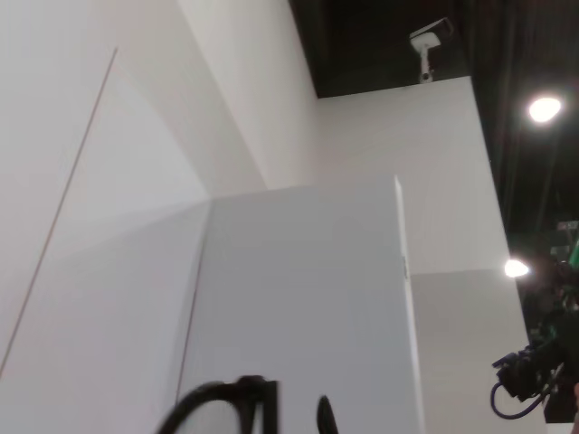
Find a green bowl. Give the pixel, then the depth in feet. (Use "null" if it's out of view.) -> null
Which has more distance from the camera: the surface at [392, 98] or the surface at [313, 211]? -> the surface at [392, 98]
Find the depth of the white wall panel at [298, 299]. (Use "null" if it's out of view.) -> 3.2 ft
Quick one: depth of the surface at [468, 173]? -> 7.6 ft
